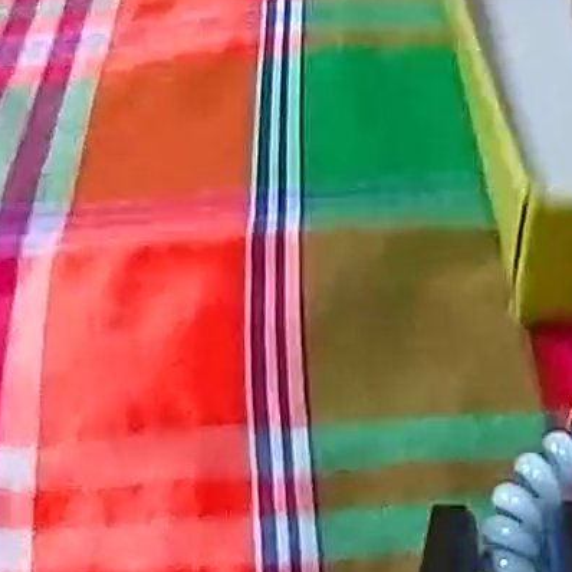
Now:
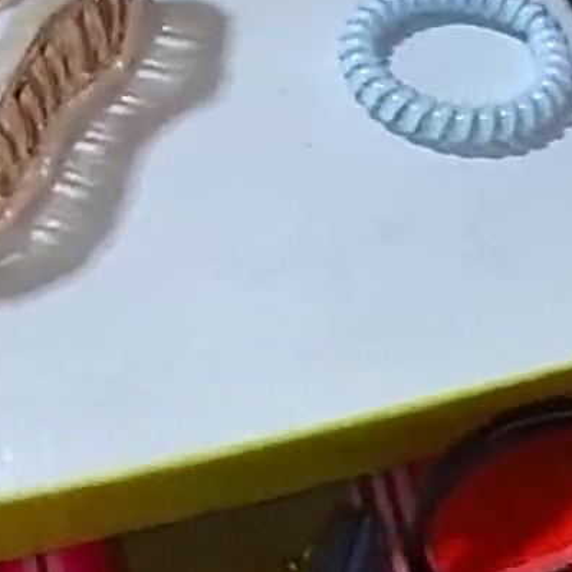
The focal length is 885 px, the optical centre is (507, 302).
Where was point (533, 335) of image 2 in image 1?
out of view
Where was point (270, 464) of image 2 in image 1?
out of view
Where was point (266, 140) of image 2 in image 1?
out of view
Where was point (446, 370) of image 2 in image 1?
out of view
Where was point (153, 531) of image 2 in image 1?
out of view
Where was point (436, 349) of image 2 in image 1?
out of view
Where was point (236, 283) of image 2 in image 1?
out of view
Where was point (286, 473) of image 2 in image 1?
out of view
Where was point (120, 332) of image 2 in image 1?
out of view
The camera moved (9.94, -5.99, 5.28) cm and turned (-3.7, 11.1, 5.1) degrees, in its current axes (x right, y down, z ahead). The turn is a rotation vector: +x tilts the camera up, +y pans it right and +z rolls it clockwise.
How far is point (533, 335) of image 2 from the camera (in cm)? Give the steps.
In image 1: out of view, so can't triangulate
Depth by eye ~ 17.1 cm
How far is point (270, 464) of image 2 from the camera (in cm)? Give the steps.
In image 1: out of view, so can't triangulate
Depth by eye ~ 12.5 cm
